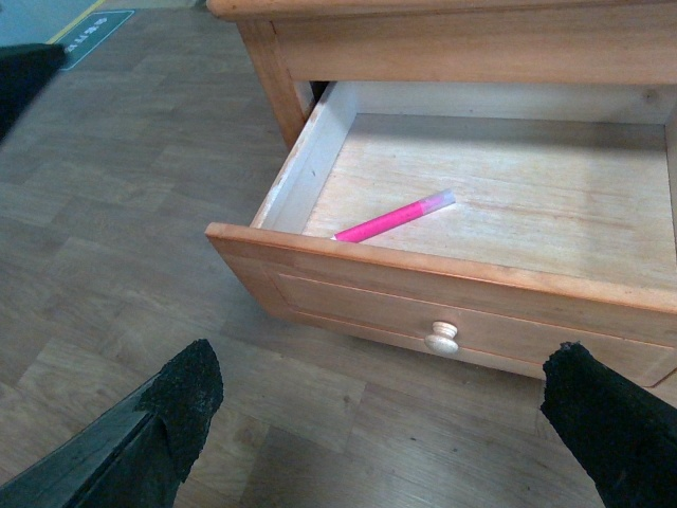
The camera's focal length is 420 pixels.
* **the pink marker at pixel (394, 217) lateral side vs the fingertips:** right
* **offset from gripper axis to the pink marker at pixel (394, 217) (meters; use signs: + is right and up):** [0.046, -0.106]
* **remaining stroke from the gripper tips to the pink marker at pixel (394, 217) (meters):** 0.312
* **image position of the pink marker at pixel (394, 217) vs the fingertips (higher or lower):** higher
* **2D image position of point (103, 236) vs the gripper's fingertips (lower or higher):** higher
